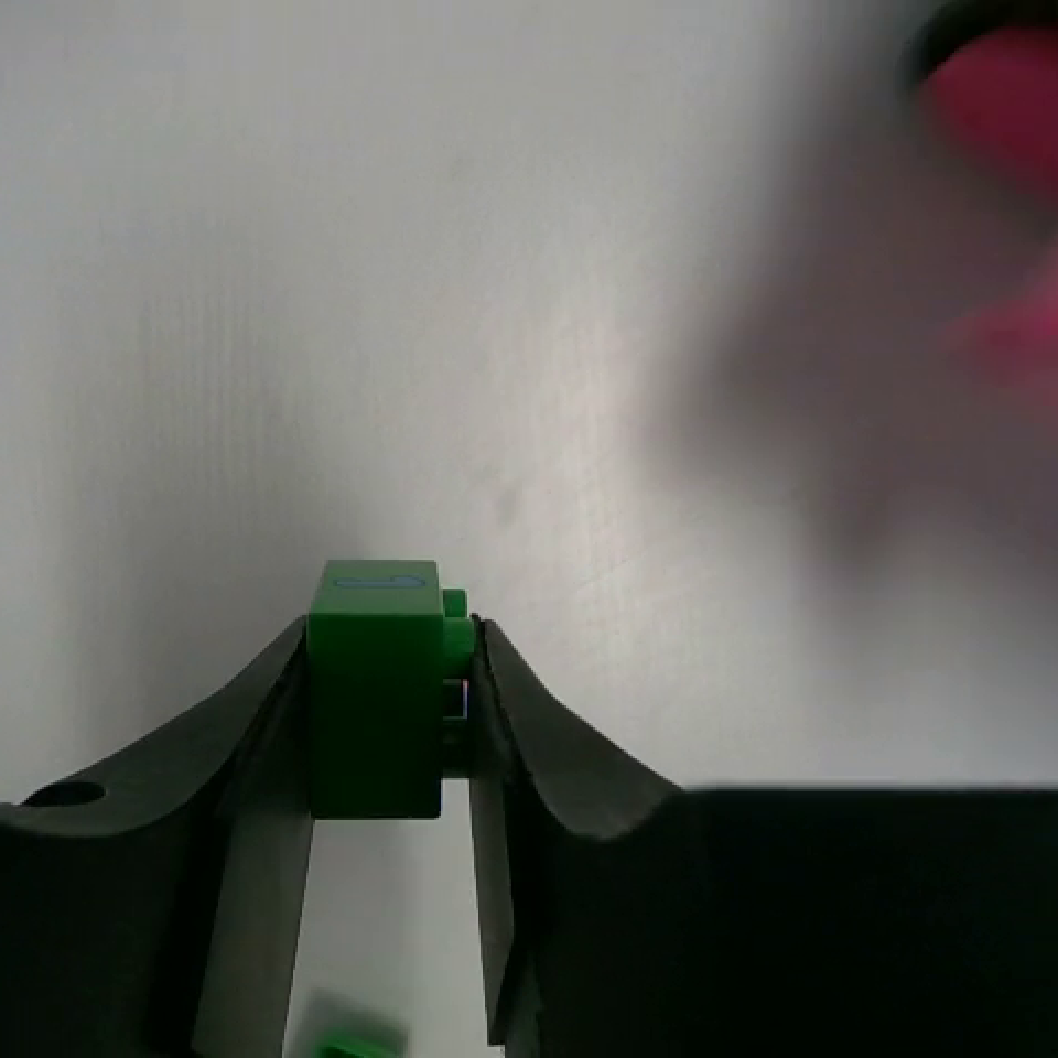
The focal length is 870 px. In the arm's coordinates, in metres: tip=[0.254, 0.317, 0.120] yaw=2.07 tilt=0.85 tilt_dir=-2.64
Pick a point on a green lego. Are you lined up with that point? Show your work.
Green lego: at (386, 638)
Where the gripper would land if lowered vertically: (398, 638)
Offset right in the picture ~ 0.000 m
Offset up in the picture ~ 0.004 m
Picture right, in the arm's axes = (cos(yaw), sin(yaw)) = (cos(2.07), sin(2.07)) = (-0.479, 0.878)
Picture up, in the arm's axes = (-sin(yaw), cos(yaw)) = (-0.878, -0.479)
Move = offset right * picture right + offset up * picture up = 0.000 * (-0.479, 0.878) + 0.004 * (-0.878, -0.479) = (-0.004, -0.002) m
New position = tip + move = (0.254, 0.317) + (-0.004, -0.002) = (0.250, 0.315) m
Length of the move = sqrt((-0.004)**2 + (-0.002)**2) = 0.004 m
Lined up (within 0.02 m)? 0.004 < 0.02, so yes
